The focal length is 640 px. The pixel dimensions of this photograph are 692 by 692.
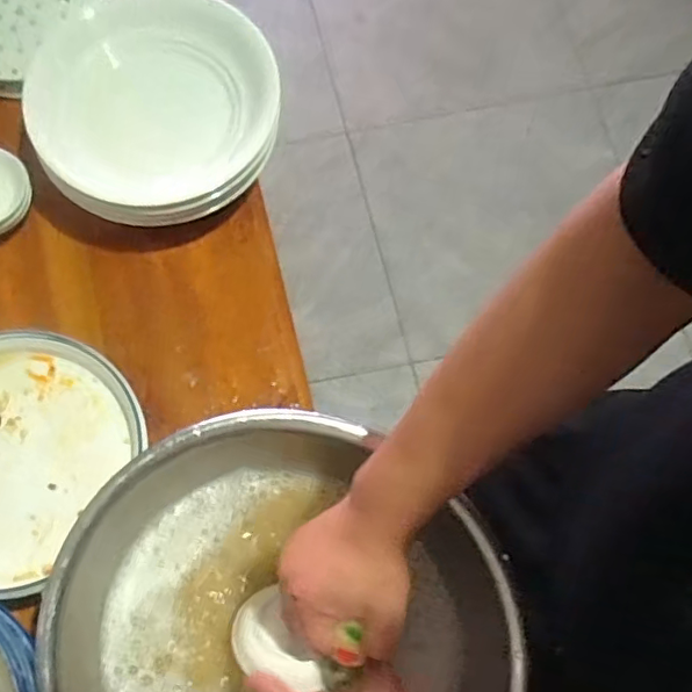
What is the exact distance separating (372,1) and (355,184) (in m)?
0.443

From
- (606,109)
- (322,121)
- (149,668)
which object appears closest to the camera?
(149,668)

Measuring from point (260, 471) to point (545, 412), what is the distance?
25.2 centimetres

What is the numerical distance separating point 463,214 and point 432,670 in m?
1.234

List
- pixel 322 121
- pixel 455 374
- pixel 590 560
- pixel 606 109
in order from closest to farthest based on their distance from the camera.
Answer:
pixel 455 374 < pixel 590 560 < pixel 322 121 < pixel 606 109

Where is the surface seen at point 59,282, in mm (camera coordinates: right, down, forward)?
(-290, -66, 633)

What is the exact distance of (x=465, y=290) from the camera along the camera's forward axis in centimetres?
153.4

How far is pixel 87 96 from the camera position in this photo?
0.648m

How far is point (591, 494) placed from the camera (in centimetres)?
55.6

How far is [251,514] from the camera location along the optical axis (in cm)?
55.8

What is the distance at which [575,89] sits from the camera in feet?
5.867

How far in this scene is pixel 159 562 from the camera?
20.56 inches

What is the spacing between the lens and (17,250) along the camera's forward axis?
63.2 cm

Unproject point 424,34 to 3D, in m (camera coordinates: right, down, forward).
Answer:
(0.156, -0.708, 1.755)

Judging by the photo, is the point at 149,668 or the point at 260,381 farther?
the point at 260,381

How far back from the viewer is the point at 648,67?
1832 mm

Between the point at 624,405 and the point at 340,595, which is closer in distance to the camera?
the point at 340,595

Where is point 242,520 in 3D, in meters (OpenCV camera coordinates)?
(-0.092, 0.156, 0.555)

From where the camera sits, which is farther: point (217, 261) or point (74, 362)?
point (217, 261)

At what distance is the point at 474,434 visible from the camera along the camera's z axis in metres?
0.421

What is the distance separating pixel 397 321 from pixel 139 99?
89.1 centimetres

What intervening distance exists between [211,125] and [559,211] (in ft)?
3.705

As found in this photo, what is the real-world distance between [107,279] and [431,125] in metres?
1.203
